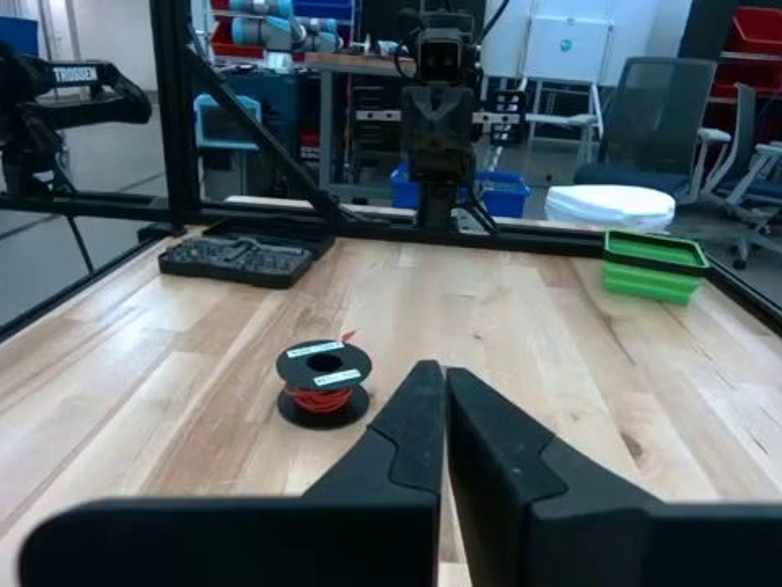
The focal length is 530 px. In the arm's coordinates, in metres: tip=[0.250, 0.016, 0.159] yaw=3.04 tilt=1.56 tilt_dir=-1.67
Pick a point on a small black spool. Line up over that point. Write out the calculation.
Small black spool: pixel (318, 359)
Going straight down, the gripper lands: below the picture
Gap right in the picture ≈ -0.060 m
Gap up in the picture ≈ 0.241 m
Picture right, in the arm's axes = (cos(yaw), sin(yaw)) = (cos(3.04), sin(3.04)) = (-0.995, 0.101)
Picture up, in the arm's axes = (-sin(yaw), cos(yaw)) = (-0.101, -0.995)
Move = gap right × picture right + gap up × picture up = -0.060 × (-0.995, 0.101) + 0.241 × (-0.101, -0.995) = (0.035, -0.246) m
New position = tip + move = (0.250, 0.016) + (0.035, -0.246) = (0.285, -0.230) m
Length of the move = √(0.035² + (-0.246)²) = 0.248 m
Lined up to begin with (within 0.02 m)? 0.248 ≥ 0.02, so no
